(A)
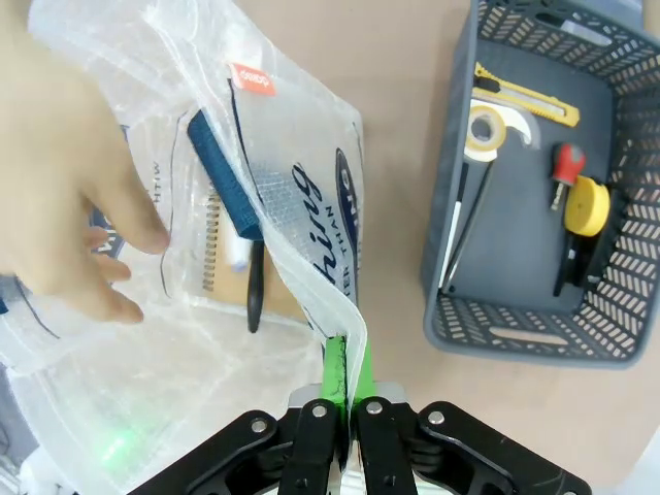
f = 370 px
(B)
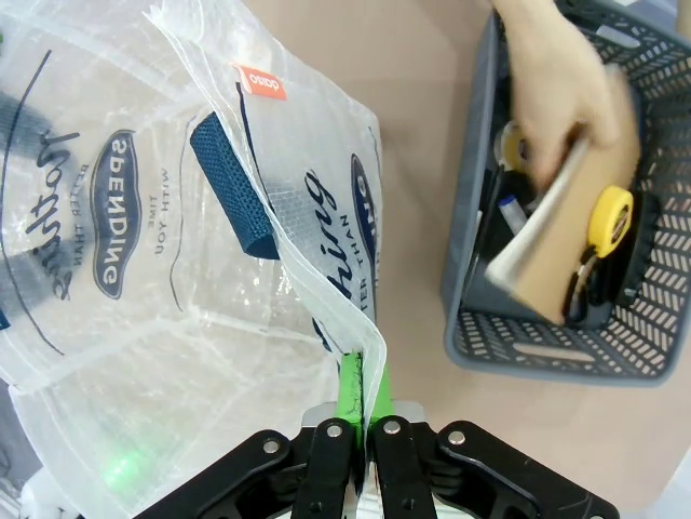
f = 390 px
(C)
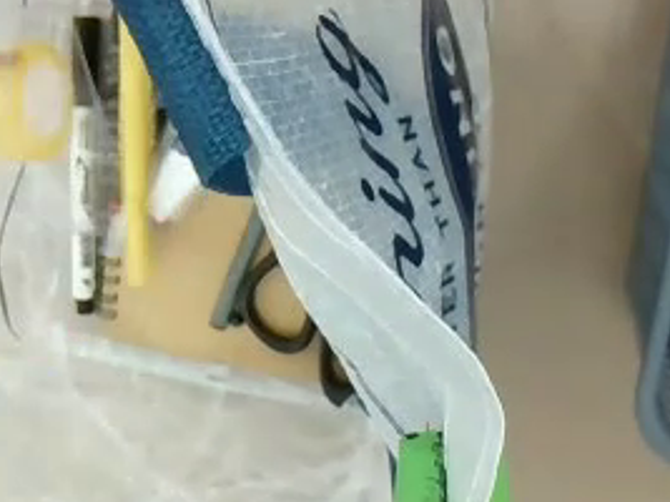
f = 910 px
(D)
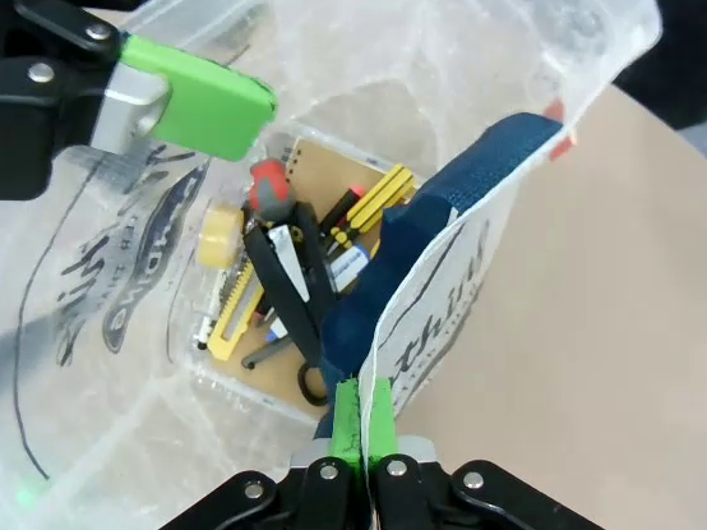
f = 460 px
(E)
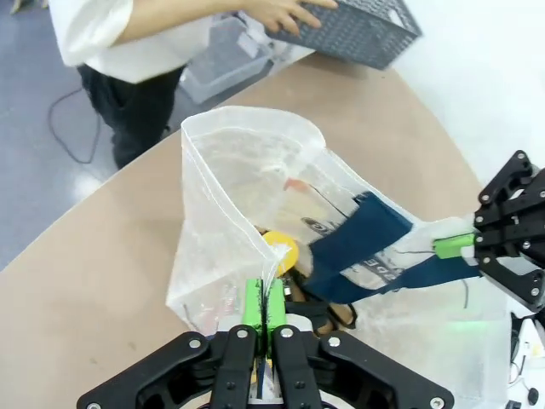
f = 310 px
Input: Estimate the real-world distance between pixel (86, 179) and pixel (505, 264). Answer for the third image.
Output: ~18.8 centimeters.
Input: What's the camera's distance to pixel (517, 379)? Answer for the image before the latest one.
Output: ~38.9 centimeters.
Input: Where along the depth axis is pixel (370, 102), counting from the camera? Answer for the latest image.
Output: ~62.2 centimeters.
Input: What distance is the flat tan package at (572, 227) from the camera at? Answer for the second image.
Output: ~26.4 centimeters.
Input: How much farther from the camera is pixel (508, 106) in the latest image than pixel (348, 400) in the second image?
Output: 60.3 centimeters.
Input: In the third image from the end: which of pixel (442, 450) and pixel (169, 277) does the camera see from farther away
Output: Pixel (169, 277).
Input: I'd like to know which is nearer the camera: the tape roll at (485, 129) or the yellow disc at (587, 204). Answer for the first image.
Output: The yellow disc.
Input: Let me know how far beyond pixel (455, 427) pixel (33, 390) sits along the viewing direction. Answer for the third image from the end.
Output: ~23.8 centimeters.
